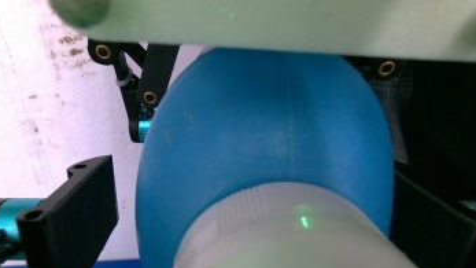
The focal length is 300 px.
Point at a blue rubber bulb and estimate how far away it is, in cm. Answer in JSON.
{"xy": [269, 117], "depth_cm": 6.9}
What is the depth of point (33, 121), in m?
0.284
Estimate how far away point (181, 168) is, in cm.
7.2
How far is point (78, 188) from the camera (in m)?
0.083
